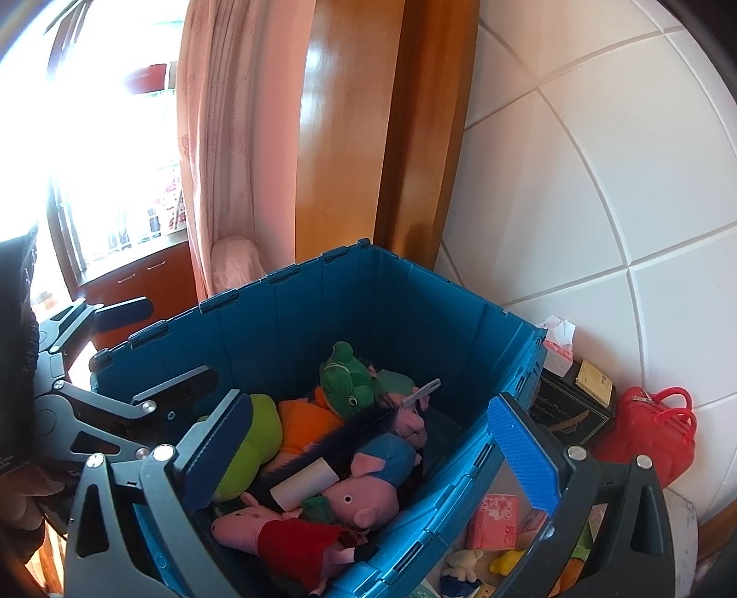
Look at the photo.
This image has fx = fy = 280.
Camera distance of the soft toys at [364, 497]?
0.35 m.
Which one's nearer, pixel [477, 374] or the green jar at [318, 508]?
The green jar at [318, 508].
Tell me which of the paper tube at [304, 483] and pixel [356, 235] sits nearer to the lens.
The paper tube at [304, 483].
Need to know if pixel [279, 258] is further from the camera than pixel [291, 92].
Yes.
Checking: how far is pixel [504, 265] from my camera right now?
0.61 m.
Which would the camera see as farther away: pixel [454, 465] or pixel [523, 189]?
Pixel [523, 189].
